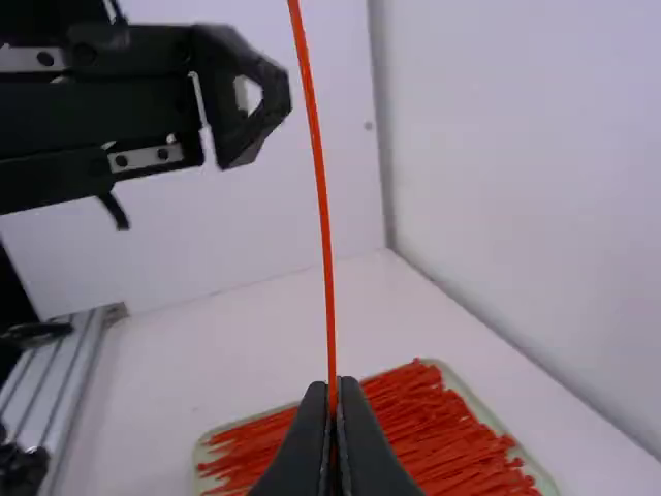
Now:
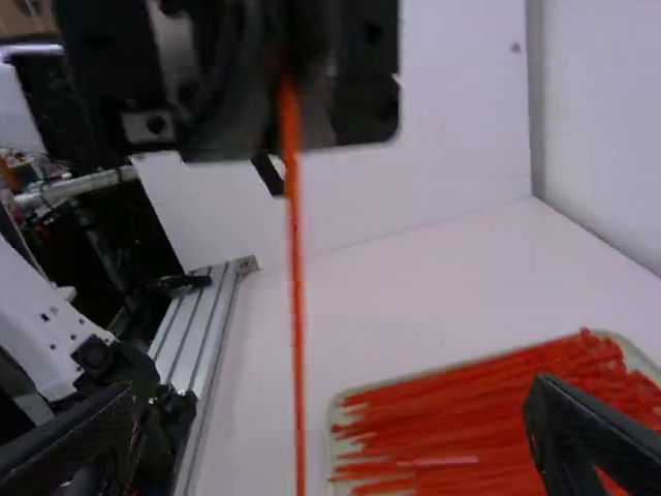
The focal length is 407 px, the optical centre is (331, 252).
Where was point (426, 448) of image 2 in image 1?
hidden
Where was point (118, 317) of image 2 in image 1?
out of view
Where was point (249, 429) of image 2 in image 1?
[109, 479]
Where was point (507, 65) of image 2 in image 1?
[362, 139]
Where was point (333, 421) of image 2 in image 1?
[198, 460]
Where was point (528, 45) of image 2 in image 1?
[377, 124]
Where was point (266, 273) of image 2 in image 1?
[137, 319]
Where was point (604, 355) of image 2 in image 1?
[428, 379]
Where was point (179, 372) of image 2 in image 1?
[29, 428]
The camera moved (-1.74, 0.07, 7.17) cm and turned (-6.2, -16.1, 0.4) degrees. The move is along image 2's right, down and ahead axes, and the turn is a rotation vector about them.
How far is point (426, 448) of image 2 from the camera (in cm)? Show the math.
In image 1: hidden, so can't triangulate
Estimated depth ≈ 43.2 cm
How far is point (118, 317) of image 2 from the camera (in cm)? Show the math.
In image 1: out of view, so can't triangulate
Estimated depth ≈ 201.3 cm
